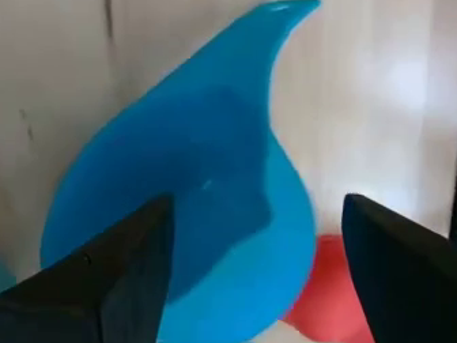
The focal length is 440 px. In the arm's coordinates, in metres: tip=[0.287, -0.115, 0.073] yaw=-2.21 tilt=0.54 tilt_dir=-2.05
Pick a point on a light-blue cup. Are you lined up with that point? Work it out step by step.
Light-blue cup: pixel (189, 129)
Going straight down, the gripper lands at: (217, 185)
Error right in the image ≈ 0.000 m
Error up in the image ≈ 0.012 m
Image right, in the arm's axes = (cos(yaw), sin(yaw)) = (cos(-2.21), sin(-2.21)) = (-0.597, -0.803)
Image up, in the arm's axes = (-sin(yaw), cos(yaw)) = (0.803, -0.597)
Move = error right × image right + error up × image up = 0.000 × (-0.597, -0.803) + 0.012 × (0.803, -0.597) = (0.010, -0.007) m
Target = tip + move = (0.287, -0.115) + (0.010, -0.007) = (0.297, -0.122) m
Length of the move = √(0.010² + (-0.007)²) = 0.012 m
Lined up (within 0.02 m)? 0.012 < 0.02, so yes
